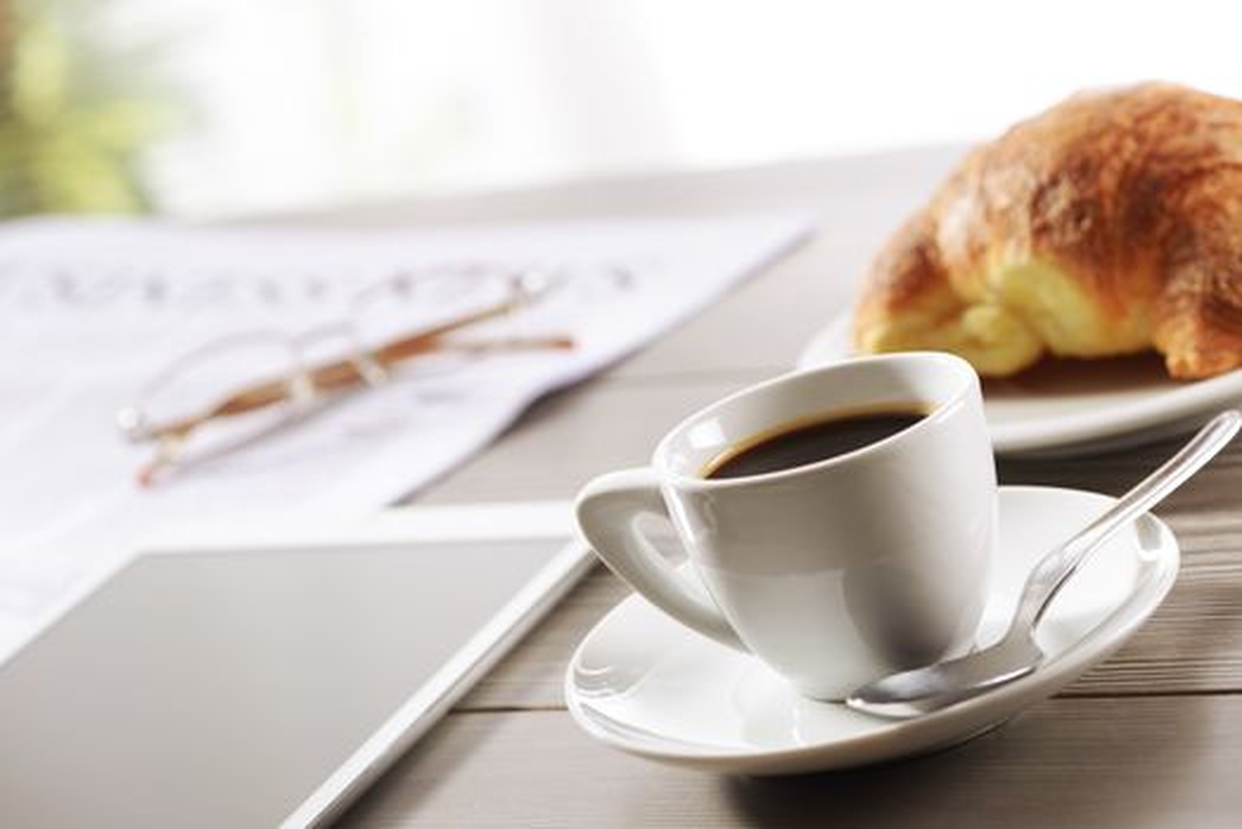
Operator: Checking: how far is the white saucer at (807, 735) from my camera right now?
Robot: approx. 21.1 inches
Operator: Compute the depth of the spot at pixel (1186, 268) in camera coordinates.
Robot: approx. 26.4 inches
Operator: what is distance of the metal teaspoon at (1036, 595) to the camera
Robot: approx. 21.6 inches
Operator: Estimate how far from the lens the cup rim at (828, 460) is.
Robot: approx. 21.0 inches
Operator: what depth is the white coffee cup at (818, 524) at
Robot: approx. 20.7 inches
